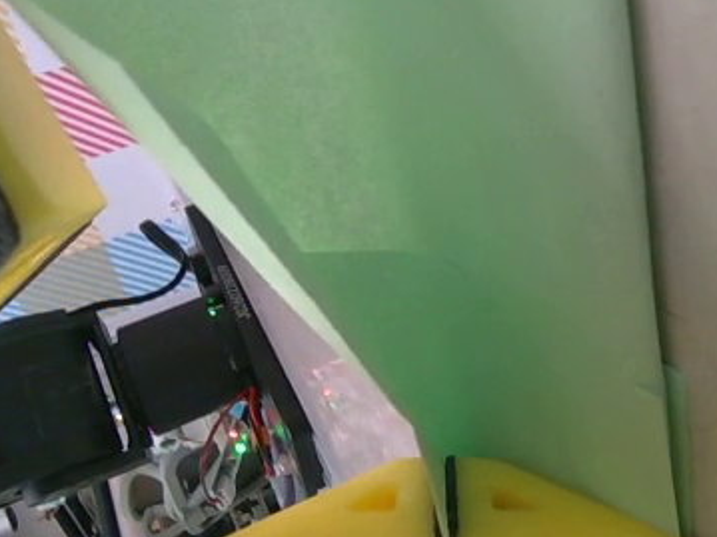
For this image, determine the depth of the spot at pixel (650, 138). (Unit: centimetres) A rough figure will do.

Around 5cm.

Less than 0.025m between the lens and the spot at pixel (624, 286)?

No.

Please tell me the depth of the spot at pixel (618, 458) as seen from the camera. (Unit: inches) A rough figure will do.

The depth is 3in.

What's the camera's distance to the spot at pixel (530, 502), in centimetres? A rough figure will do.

It's 8cm away.

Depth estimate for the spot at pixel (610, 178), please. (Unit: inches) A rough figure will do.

Roughly 2in from the viewpoint.

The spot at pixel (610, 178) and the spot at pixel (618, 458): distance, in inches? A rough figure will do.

About 1in apart.

